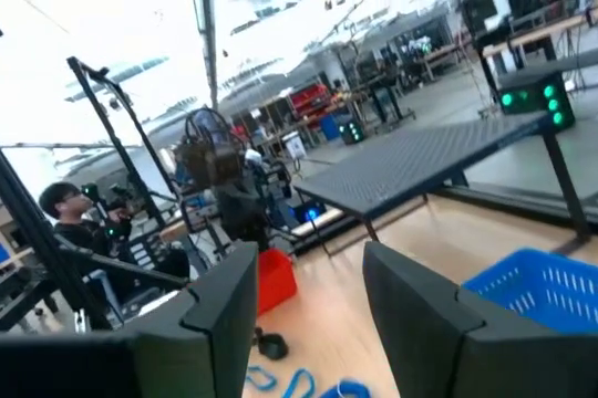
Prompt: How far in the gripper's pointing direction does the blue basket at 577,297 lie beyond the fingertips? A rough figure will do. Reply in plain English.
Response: To be level with the blue basket at 577,297, the gripper must still advance 16 centimetres.

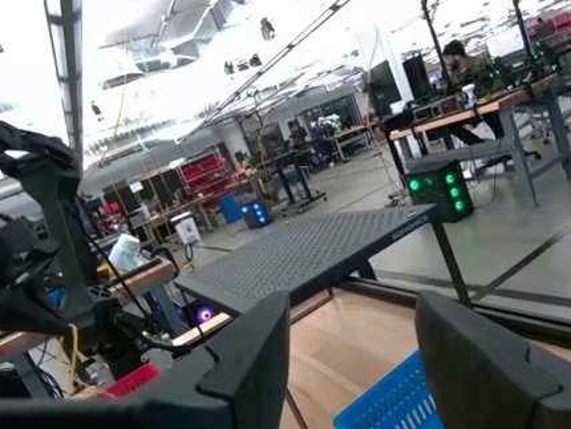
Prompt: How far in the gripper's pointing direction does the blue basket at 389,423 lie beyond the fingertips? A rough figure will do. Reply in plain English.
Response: To be level with the blue basket at 389,423, the gripper must still advance 18 centimetres.

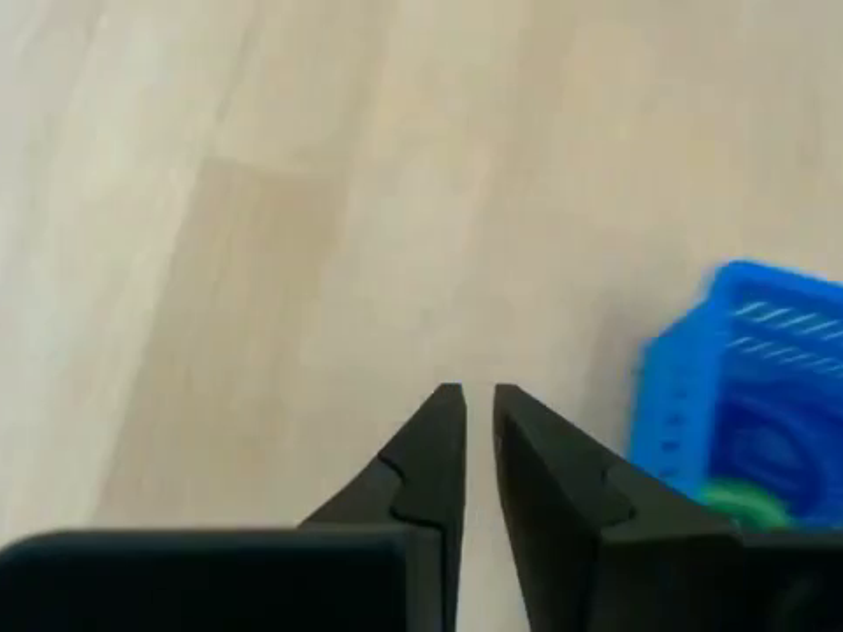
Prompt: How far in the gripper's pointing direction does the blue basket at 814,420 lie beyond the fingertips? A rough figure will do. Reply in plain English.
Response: To be level with the blue basket at 814,420, the gripper must still advance 6 centimetres.

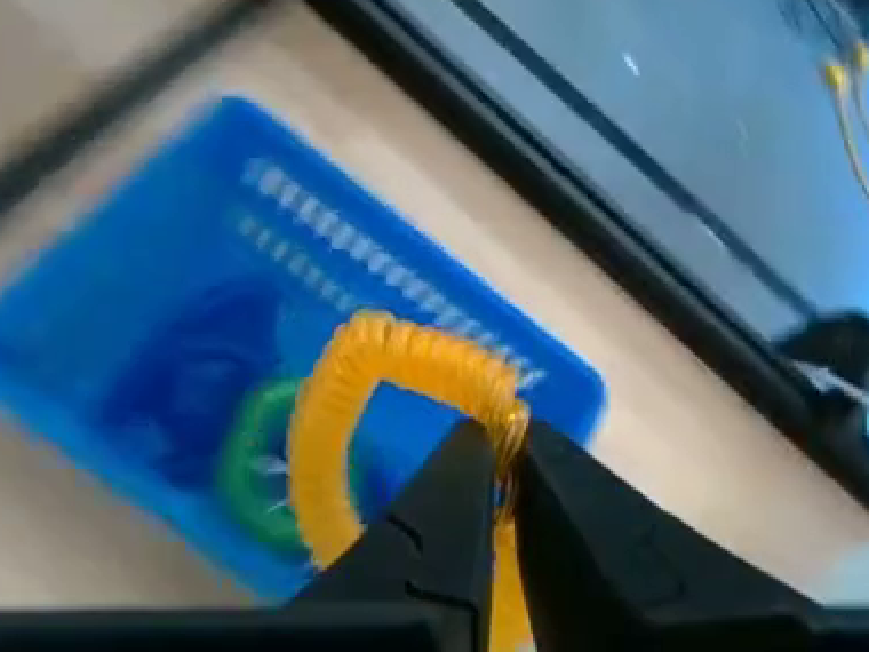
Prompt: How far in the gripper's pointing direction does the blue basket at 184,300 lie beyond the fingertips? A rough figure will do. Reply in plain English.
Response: To be level with the blue basket at 184,300, the gripper must still advance 14 centimetres.

